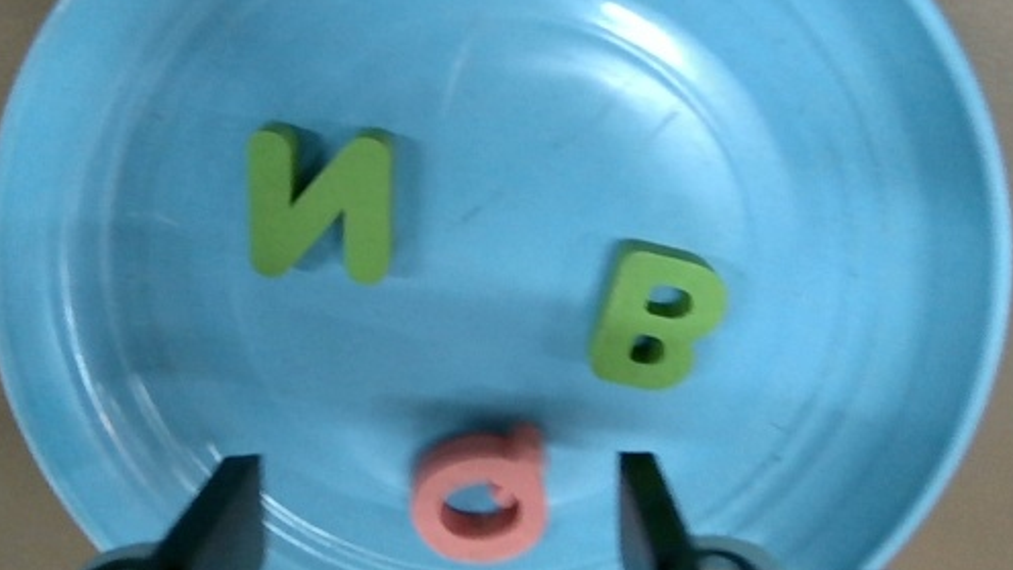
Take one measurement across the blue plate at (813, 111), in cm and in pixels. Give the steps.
Real span ≈ 19.0 cm
Edges: (12, 406), (959, 52)
Apparent span = sqrt((959 - 12)^2 + (406 - 52)^2) = 1011 px
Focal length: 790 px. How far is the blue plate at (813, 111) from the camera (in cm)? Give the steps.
Distance = focal length * real span / apparent span = 790 * 19.0 / 1011 = 14.8 cm
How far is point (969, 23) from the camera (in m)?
0.157
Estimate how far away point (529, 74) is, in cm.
15.7
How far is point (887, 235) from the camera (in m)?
0.155
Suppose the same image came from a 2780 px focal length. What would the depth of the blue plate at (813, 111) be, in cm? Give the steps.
Distance = focal length * real span / apparent span = 2780 * 19.0 / 1011 = 52.2 cm
